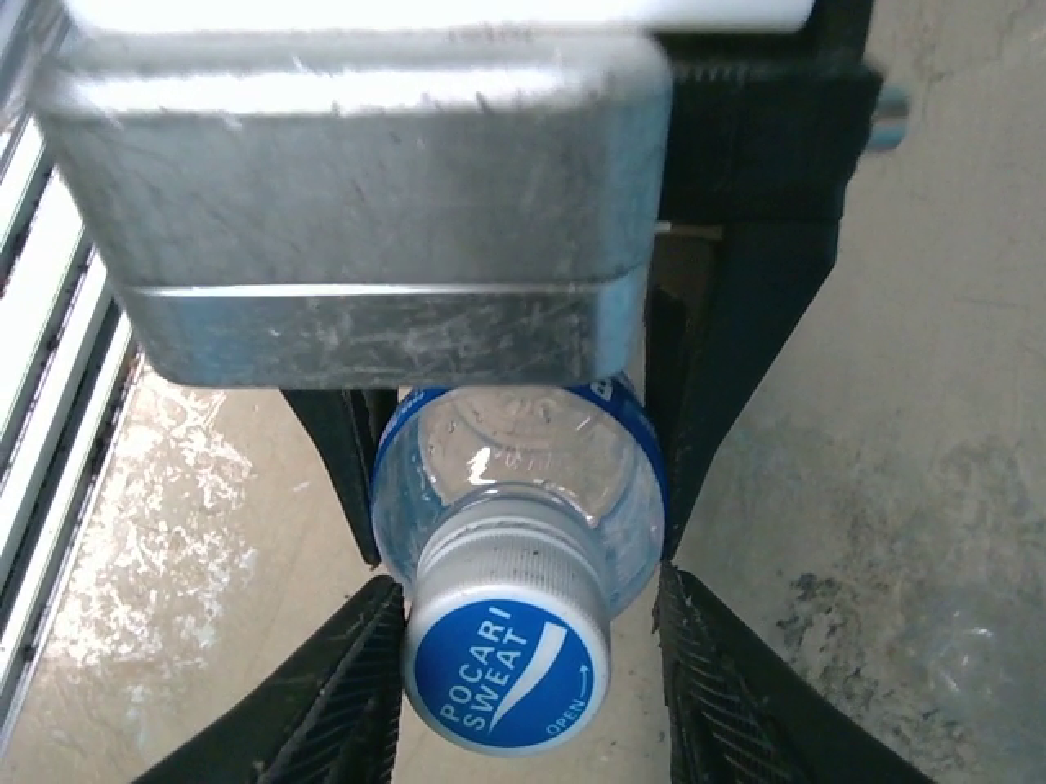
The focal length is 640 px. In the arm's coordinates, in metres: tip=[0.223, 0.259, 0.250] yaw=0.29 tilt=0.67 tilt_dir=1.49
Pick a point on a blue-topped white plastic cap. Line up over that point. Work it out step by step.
Blue-topped white plastic cap: pixel (507, 654)
Spot straight below the gripper: (533, 606)
Offset right in the image ≈ -0.007 m
Offset up in the image ≈ -0.004 m
Image right, in the arm's axes = (cos(yaw), sin(yaw)) = (cos(0.29), sin(0.29)) = (0.958, 0.286)
Image up, in the arm's axes = (-sin(yaw), cos(yaw)) = (-0.286, 0.958)
Move = offset right × image right + offset up × image up = -0.007 × (0.958, 0.286) + (-0.004) × (-0.286, 0.958) = (-0.006, -0.006) m
Target = tip + move = (0.223, 0.259) + (-0.006, -0.006) = (0.217, 0.253) m
Distance to move = √((-0.006)² + (-0.006)²) = 0.008 m
Lined up already (within 0.02 m)? 0.008 < 0.02, so yes
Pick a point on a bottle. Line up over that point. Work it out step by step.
Bottle: pixel (520, 494)
Spot straight below the gripper: (533, 606)
Offset right in the image ≈ 0.002 m
Offset up in the image ≈ 0.016 m
Image right, in the arm's axes = (cos(yaw), sin(yaw)) = (cos(0.29), sin(0.29)) = (0.958, 0.286)
Image up, in the arm's axes = (-sin(yaw), cos(yaw)) = (-0.286, 0.958)
Move = offset right × image right + offset up × image up = 0.002 × (0.958, 0.286) + 0.016 × (-0.286, 0.958) = (-0.003, 0.016) m
Target = tip + move = (0.223, 0.259) + (-0.003, 0.016) = (0.220, 0.275) m
Distance to move = √((-0.003)² + 0.016²) = 0.016 m
Lined up already (within 0.02 m)? 0.016 < 0.02, so yes
